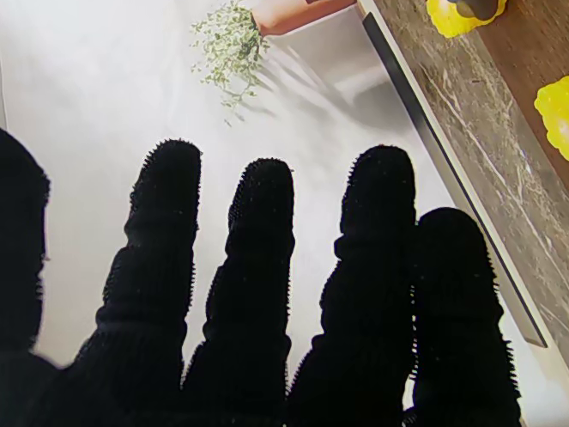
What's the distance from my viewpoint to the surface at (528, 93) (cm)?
Roughly 33.7 centimetres
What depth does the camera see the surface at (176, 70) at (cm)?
Roughly 74.6 centimetres
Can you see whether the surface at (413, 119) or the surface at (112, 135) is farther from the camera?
The surface at (112, 135)
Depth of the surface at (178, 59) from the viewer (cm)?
Roughly 74.9 centimetres
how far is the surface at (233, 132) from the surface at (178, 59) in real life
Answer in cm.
Roughly 17.0 centimetres
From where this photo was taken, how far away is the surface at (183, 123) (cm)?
Roughly 72.1 centimetres
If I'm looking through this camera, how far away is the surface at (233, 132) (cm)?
Roughly 70.7 centimetres
